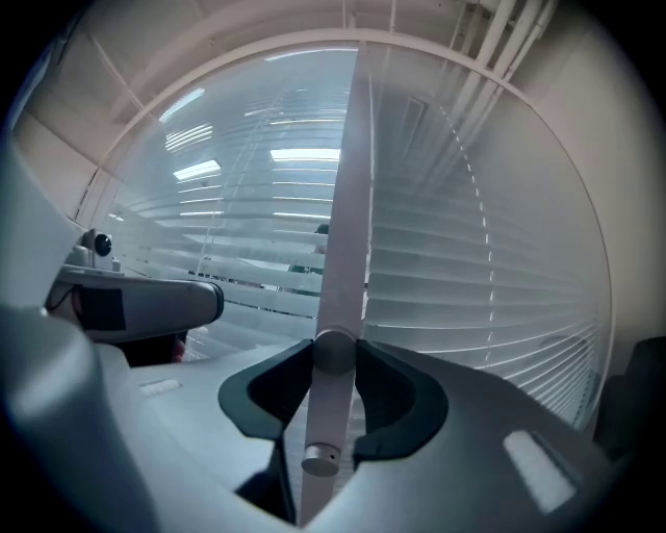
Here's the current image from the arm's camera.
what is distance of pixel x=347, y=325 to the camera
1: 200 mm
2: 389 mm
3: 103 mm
3
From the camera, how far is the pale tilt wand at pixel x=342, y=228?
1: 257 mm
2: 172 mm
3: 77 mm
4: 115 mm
4
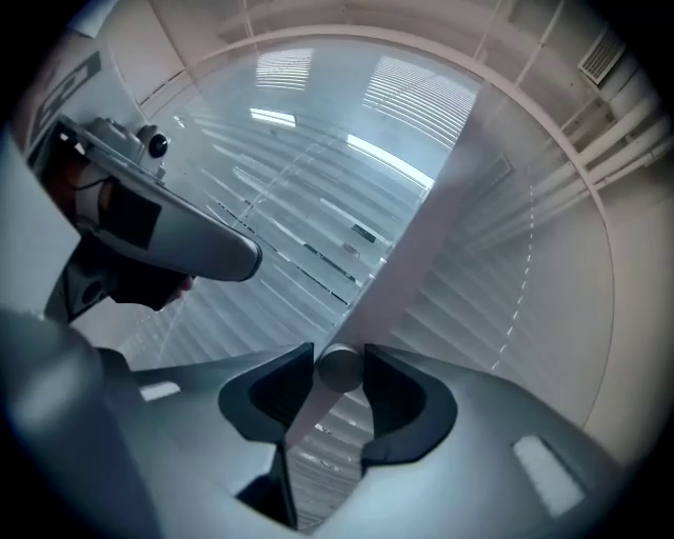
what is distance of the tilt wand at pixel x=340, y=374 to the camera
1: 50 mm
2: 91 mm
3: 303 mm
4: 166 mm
2
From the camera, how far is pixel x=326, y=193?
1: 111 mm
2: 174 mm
2
